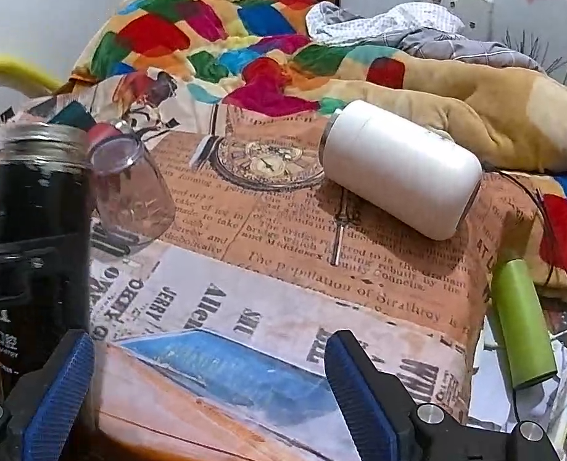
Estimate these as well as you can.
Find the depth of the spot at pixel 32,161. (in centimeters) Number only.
16

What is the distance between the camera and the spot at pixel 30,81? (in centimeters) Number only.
125

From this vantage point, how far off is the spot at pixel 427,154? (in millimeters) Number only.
294

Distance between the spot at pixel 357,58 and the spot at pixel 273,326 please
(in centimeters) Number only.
69

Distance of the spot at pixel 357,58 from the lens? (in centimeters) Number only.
78

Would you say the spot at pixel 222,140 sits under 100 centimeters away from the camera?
yes

